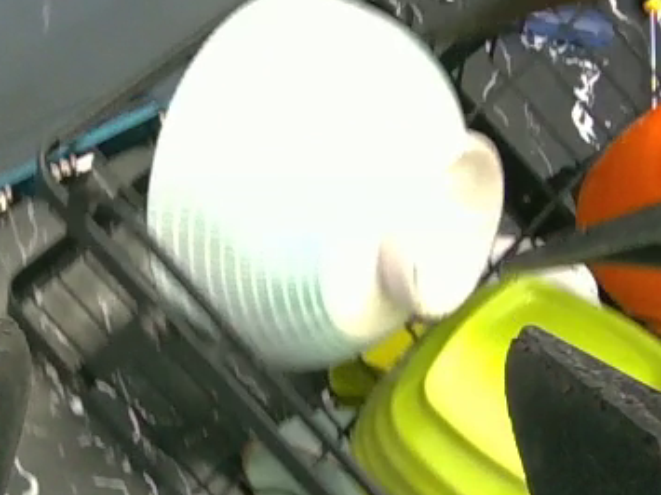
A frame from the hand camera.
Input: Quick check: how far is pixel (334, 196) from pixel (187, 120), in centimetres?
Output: 4.1 cm.
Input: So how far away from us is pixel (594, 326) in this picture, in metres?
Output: 0.240 m.
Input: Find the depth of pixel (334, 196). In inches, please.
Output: 7.5 in.
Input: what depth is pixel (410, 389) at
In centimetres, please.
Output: 23.3 cm.
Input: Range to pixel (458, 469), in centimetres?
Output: 22.5 cm.
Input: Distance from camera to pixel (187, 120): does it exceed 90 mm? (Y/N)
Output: Y.
